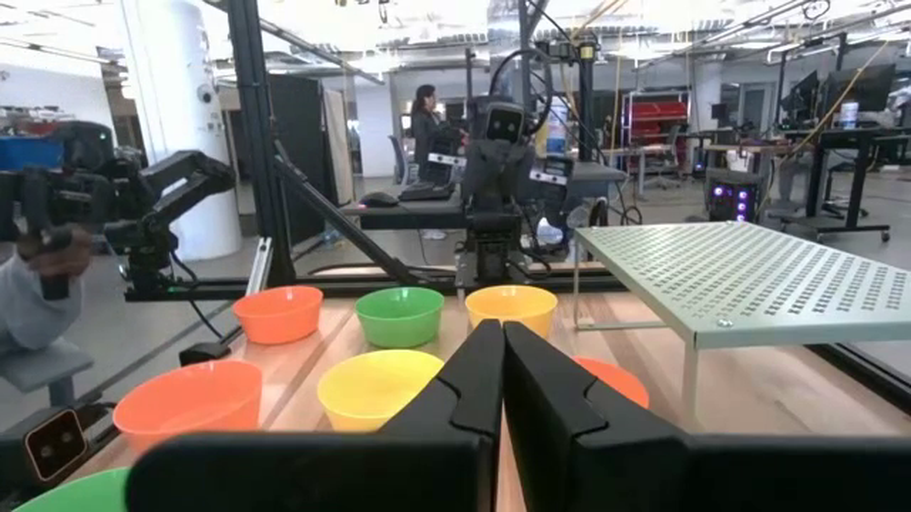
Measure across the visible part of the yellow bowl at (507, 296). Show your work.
Real size ≈ 11.9 cm
Edges: (466, 300), (553, 314)
Apparent size = sqrt((553 - 466)^2 + (314 - 300)^2) = 88 px
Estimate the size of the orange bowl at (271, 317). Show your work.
Real size ≈ 10.1 cm
Edges: (239, 320), (320, 310)
Apparent size = sqrt((320 - 239)^2 + (320 - 310)^2) = 82 px
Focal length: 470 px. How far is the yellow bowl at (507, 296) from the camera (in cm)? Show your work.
Distance = focal length * real size / apparent size = 470 * 11.9 / 88 = 63.6 cm
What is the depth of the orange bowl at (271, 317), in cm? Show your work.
Distance = focal length * real size / apparent size = 470 * 10.1 / 82 = 57.9 cm
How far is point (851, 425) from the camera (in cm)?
39.9
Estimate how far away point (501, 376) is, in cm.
7.9
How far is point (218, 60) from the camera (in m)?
3.543
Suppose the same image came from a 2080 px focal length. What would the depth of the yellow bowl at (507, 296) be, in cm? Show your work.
Distance = focal length * real size / apparent size = 2080 * 11.9 / 88 = 281.3 cm
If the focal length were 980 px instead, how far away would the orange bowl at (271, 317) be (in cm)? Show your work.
Distance = focal length * real size / apparent size = 980 * 10.1 / 82 = 120.7 cm
